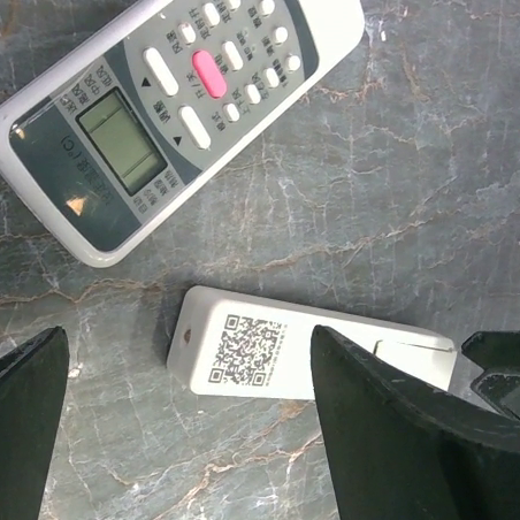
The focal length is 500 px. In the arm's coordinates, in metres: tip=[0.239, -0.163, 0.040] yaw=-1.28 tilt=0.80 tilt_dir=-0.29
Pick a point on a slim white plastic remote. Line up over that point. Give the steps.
Slim white plastic remote: at (242, 338)
Going straight down, the gripper lands at: (142, 311)
Gap right in the picture: about 0.028 m
Gap up in the picture: about -0.010 m
Picture right, in the arm's axes = (cos(yaw), sin(yaw)) = (cos(-1.28), sin(-1.28)) = (0.287, -0.958)
Picture up, in the arm's axes = (-sin(yaw), cos(yaw)) = (0.958, 0.287)
Move = gap right * picture right + gap up * picture up = 0.028 * (0.287, -0.958) + (-0.010) * (0.958, 0.287) = (-0.002, -0.030) m
Goal = tip + move = (0.239, -0.163) + (-0.002, -0.030) = (0.237, -0.193) m
Length of the move = sqrt((-0.002)^2 + (-0.030)^2) = 0.030 m
Already lined up (within 0.02 m)? 0.030 >= 0.02, so no
